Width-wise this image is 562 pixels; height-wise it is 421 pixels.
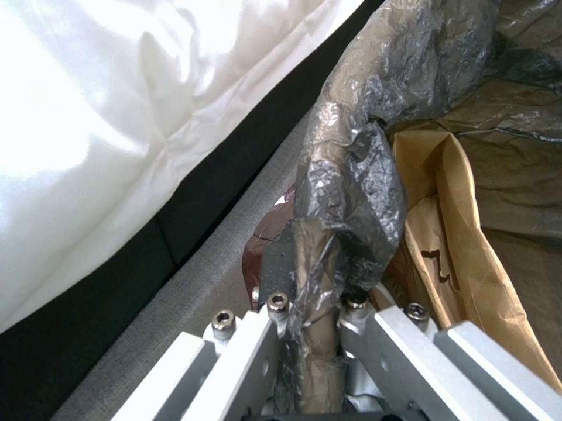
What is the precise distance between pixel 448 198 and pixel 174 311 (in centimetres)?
30.1

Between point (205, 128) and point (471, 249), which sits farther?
point (205, 128)

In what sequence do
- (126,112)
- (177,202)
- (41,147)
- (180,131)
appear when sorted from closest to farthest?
1. (41,147)
2. (126,112)
3. (180,131)
4. (177,202)

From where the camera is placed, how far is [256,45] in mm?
293

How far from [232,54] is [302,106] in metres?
0.279

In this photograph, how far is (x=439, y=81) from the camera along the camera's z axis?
0.437 feet

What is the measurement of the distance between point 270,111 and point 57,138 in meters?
0.309

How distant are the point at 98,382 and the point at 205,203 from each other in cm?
19.0

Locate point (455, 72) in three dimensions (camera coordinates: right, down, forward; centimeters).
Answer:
(8.4, -5.0, 13.7)

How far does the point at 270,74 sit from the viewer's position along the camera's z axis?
0.347 meters

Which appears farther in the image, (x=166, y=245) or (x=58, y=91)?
(x=166, y=245)

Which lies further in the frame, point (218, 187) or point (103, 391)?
point (218, 187)

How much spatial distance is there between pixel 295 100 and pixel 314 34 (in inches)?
4.38

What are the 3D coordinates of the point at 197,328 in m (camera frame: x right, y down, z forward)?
(-0.098, 0.104, 0.338)

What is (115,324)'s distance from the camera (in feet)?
1.013

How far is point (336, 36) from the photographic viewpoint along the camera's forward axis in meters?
0.548

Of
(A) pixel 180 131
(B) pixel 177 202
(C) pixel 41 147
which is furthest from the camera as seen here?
(B) pixel 177 202

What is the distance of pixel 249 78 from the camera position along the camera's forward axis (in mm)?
315

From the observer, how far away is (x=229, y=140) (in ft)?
1.246

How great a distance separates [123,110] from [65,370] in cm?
20.7

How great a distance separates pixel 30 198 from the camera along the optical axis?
161mm

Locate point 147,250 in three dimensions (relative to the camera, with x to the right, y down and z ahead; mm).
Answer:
(-148, 32, 318)

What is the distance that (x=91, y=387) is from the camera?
29.6cm
